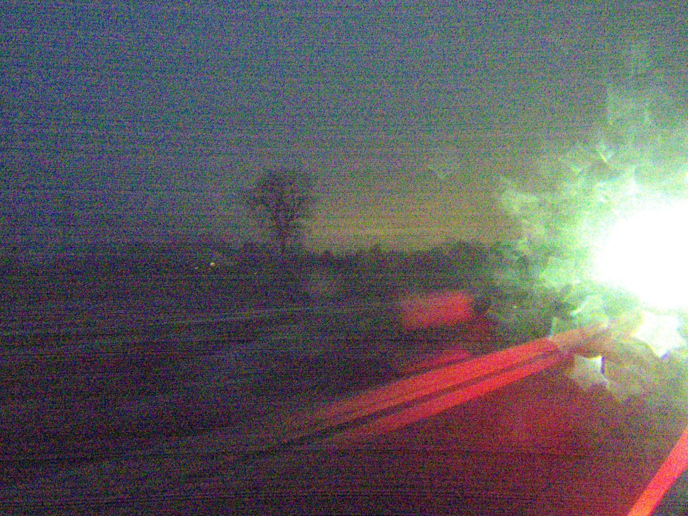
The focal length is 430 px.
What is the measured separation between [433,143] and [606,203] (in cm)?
6258

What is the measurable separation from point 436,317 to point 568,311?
3.44 meters

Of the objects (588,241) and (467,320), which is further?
(588,241)

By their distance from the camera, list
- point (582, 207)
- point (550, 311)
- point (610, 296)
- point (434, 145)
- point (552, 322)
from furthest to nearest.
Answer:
point (582, 207), point (610, 296), point (550, 311), point (552, 322), point (434, 145)

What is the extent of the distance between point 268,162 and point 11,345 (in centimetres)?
694

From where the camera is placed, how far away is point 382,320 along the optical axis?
30.8ft

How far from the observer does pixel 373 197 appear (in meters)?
2.54

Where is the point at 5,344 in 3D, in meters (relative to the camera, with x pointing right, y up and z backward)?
(-5.08, -1.25, -6.63)

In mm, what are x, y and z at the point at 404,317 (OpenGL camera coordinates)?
(1336, -1244, -9317)

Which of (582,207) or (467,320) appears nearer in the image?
(467,320)

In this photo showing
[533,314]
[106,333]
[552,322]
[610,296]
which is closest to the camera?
[106,333]

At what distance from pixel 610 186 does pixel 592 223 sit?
12.4 metres

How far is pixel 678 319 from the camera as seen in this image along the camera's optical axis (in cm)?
914

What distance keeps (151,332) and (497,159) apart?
7238mm

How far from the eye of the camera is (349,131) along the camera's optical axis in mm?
1848

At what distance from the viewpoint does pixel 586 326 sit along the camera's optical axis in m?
9.04

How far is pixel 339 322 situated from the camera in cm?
900

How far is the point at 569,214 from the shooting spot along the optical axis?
56.9m

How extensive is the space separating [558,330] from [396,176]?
7974 millimetres

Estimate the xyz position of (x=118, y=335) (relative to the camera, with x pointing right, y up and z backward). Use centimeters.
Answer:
(-397, -132, -770)

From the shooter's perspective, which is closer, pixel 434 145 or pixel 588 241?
pixel 434 145

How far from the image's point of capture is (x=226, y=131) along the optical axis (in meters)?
1.57

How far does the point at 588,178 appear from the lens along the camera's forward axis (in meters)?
71.3
